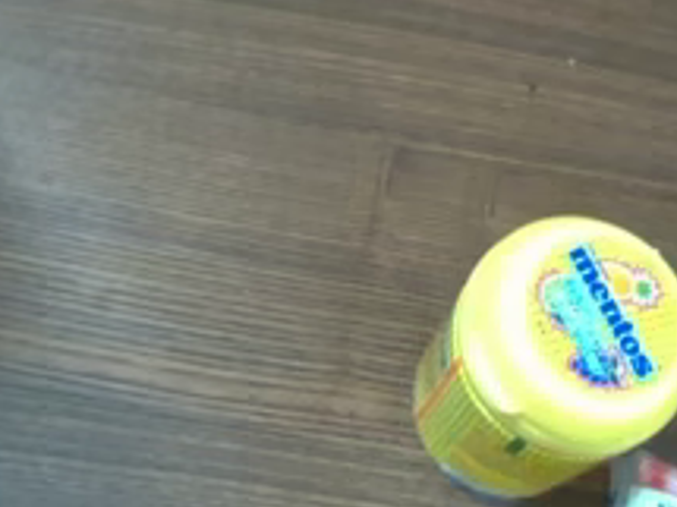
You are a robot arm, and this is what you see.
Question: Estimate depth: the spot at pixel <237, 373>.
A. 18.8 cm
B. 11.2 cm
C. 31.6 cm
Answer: C

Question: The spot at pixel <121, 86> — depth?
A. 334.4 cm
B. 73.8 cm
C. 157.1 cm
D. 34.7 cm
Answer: D

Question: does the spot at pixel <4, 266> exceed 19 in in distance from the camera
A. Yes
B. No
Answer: B

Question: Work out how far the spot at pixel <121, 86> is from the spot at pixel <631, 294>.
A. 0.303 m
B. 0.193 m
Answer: B

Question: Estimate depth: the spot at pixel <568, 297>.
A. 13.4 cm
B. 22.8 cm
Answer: B

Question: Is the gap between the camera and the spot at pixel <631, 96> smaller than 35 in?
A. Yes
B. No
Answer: A

